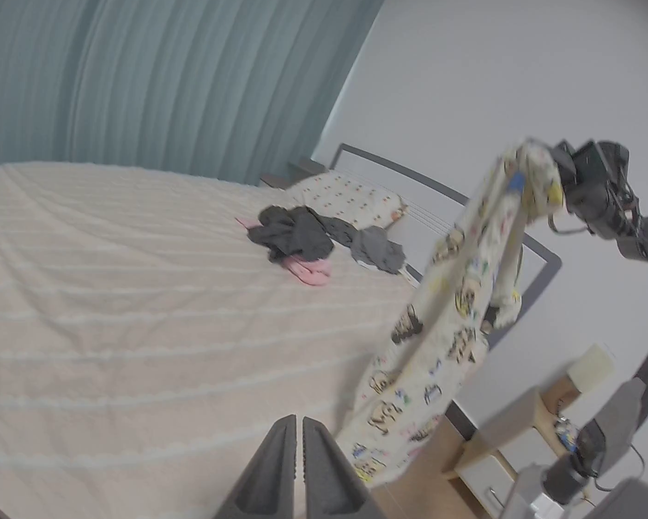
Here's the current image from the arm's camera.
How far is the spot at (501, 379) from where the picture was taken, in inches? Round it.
33 inches
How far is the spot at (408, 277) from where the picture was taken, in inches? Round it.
45 inches
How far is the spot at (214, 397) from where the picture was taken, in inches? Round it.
11 inches
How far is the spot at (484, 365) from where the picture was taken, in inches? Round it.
36 inches
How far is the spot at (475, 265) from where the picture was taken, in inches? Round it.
8 inches
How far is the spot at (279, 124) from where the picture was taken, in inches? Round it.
66 inches
